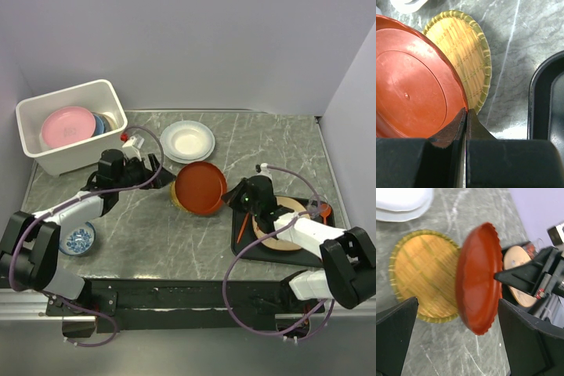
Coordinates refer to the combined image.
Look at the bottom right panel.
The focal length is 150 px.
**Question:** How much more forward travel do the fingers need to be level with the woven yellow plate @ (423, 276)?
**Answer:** 10.7 cm

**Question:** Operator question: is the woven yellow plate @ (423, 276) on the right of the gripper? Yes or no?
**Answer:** no

